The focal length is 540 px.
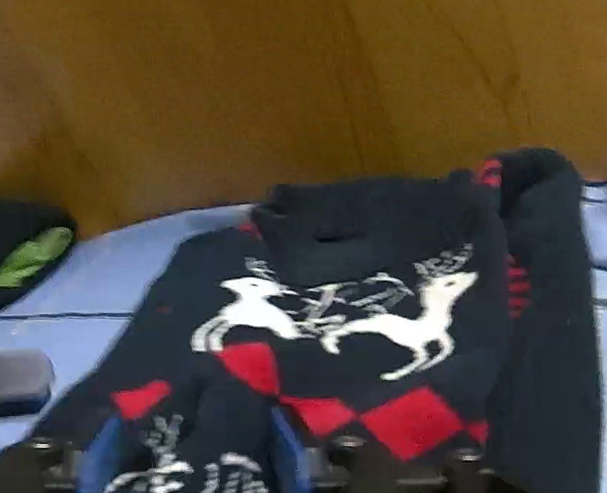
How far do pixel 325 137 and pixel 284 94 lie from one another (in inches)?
1.76

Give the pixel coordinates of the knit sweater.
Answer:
(358, 347)

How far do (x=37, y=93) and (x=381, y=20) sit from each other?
33.5 centimetres

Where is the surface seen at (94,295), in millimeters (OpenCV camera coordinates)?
(-180, 42, 444)

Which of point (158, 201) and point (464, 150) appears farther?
point (158, 201)

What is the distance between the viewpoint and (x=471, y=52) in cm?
33.9

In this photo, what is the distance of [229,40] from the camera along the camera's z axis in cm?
39.5

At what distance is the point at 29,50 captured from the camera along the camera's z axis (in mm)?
446

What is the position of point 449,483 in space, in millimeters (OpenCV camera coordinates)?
(26, 38, 82)

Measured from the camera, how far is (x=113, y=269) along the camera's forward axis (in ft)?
1.559

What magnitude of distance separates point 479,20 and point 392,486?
0.326 m

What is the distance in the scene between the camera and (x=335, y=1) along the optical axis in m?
0.354

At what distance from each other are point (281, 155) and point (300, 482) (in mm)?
361

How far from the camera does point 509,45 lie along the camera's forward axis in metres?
0.325

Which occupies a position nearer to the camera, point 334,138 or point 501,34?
point 501,34

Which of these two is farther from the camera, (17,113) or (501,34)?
(17,113)

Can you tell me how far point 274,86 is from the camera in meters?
0.404

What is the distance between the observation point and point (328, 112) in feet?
1.314
